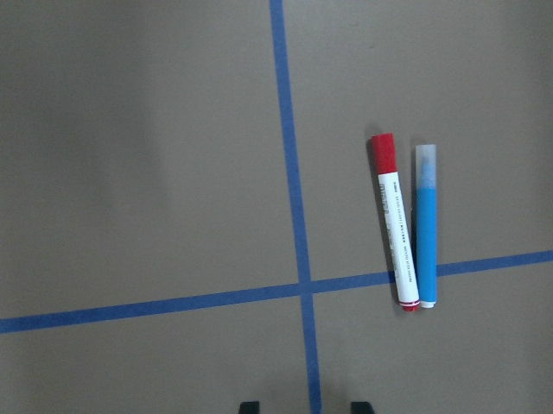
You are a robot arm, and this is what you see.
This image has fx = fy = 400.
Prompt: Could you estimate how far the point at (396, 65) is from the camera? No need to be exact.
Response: 0.32 m

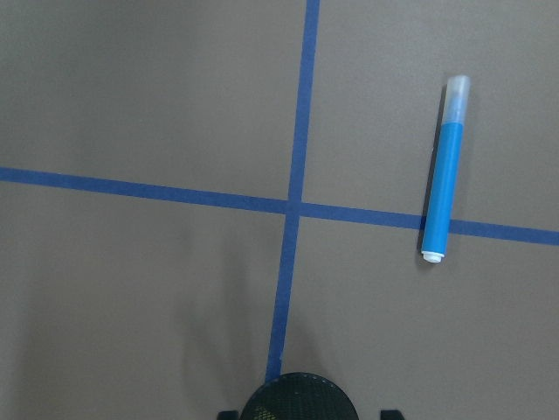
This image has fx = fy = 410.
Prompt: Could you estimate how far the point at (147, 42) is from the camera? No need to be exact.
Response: 0.31 m

